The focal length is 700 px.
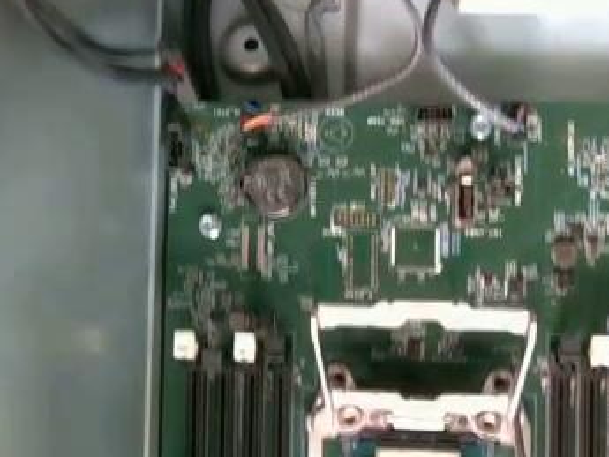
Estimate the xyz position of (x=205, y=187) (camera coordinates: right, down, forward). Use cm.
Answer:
(-3.5, -1.5, 25.3)

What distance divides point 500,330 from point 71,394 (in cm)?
13.8

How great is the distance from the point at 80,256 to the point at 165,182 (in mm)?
65

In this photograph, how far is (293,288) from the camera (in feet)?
0.81

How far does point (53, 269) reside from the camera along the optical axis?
183 mm

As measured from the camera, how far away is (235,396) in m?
0.25

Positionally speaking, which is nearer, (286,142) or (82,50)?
(82,50)

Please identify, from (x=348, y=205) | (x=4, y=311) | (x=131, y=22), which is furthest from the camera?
(x=348, y=205)

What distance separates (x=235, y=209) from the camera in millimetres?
251

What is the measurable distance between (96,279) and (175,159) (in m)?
0.06

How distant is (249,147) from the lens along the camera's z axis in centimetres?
25.1

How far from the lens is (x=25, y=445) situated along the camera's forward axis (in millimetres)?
171

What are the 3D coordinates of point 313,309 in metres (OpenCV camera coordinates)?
(0.003, 0.028, 0.245)

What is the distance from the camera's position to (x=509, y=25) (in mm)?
252

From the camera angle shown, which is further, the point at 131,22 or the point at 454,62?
the point at 454,62

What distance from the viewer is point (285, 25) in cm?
26.3

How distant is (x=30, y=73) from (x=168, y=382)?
12.5cm

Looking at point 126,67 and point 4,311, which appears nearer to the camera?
point 4,311

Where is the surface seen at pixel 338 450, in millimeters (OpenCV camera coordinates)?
(12, 77, 242)

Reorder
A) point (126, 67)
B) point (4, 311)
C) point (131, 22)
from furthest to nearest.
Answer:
point (131, 22) > point (126, 67) > point (4, 311)

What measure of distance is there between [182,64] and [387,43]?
0.08 m

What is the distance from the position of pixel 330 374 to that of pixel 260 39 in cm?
12.7

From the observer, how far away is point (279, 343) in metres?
0.23
